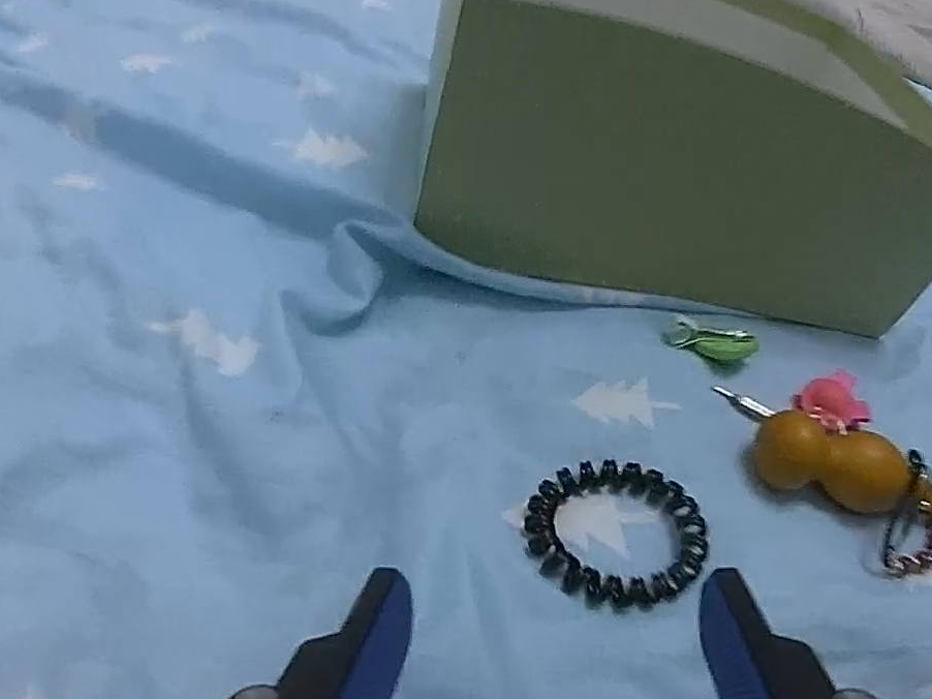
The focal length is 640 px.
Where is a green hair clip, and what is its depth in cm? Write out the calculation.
Position in the image: (712, 341)
Endpoints: (663, 335), (754, 353)
Size in pixels = sqrt((754 - 663)**2 + (353 - 335)**2) = 93 px
True size ~ 3.6 cm
Depth = focal length * true size / size in pixels = 640 * 3.6 / 93 = 24.8 cm
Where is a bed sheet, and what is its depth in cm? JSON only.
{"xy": [45, 256], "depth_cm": 18.7}
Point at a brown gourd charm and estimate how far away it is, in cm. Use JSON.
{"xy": [820, 460], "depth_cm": 20.3}
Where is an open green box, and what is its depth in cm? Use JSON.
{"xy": [665, 174], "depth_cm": 21.1}
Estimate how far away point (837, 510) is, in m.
0.21
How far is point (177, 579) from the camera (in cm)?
13.9
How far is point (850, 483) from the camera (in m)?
0.20
